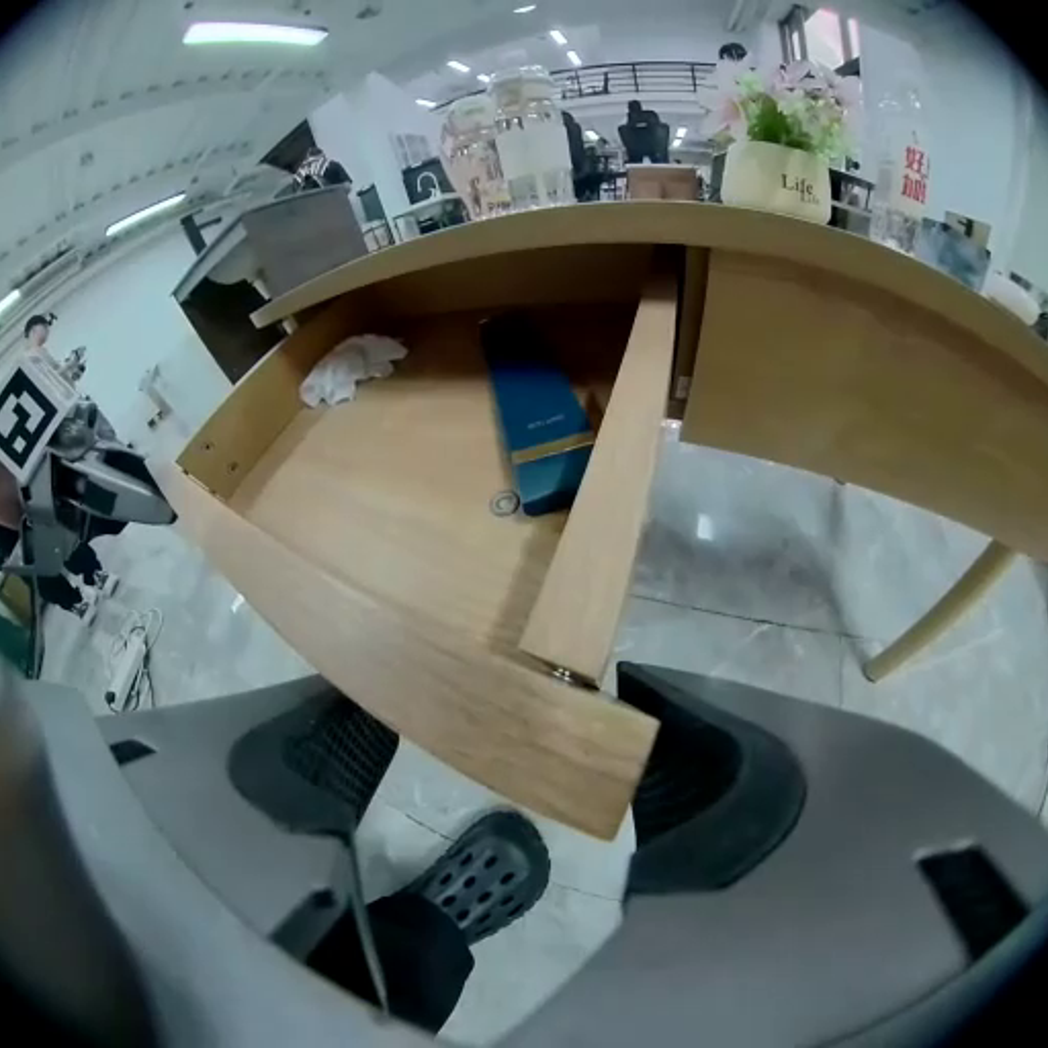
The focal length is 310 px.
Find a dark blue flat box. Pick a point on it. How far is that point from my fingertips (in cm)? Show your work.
Where the fingertips would meet: pixel (483, 663), depth ≈ 10.7 cm
Dark blue flat box: pixel (541, 430), depth ≈ 14.7 cm
Ahead = object depth - fingertip depth = 14.7 - 10.7 = 4.0 cm
Right of the fingertips ≈ 2.6 cm
Down from the fingertips ≈ -9.5 cm
Distance = √(ahead² + right² + down²) = √(4.0² + 2.6² + (-9.5)²) = 10.6 cm
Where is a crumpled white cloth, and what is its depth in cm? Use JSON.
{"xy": [351, 365], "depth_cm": 26.9}
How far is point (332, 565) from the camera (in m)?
0.163
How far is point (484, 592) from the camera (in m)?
0.132
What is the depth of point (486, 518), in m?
0.151
